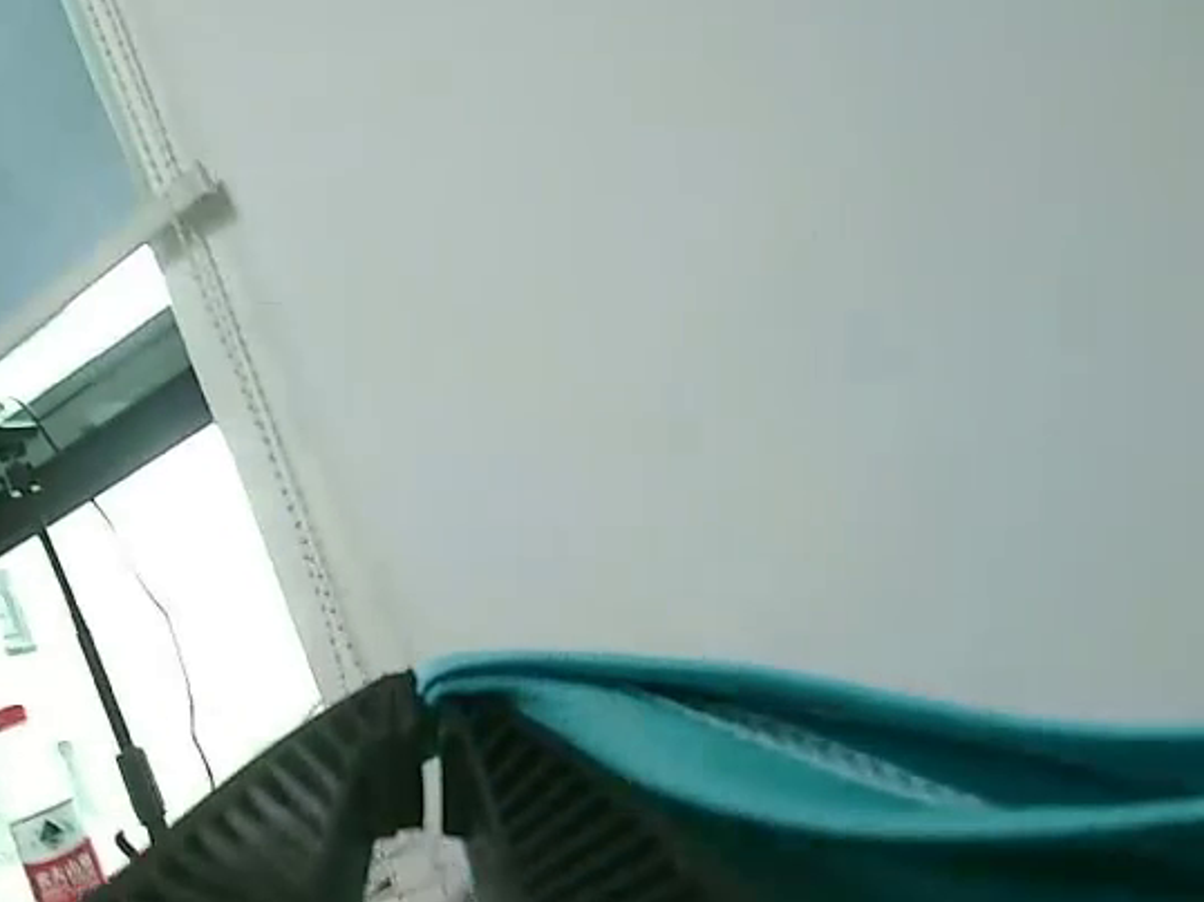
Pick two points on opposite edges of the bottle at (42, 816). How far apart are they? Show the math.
Real span ≈ 5.9 cm
Opposite edges: (12, 827), (75, 805)
Span in pixels = √((75 - 12)² + (827 - 805)²) = 67 px
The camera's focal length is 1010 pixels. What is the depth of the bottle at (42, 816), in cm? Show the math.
Depth = focal length · real span / span in pixels = 1010 · 5.9 / 67 = 88.9 cm
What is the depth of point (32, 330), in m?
0.801
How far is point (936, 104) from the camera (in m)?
0.509
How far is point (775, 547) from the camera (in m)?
0.563
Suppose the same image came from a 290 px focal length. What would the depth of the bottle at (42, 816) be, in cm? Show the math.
Depth = focal length · real span / span in pixels = 290 · 5.9 / 67 = 25.5 cm
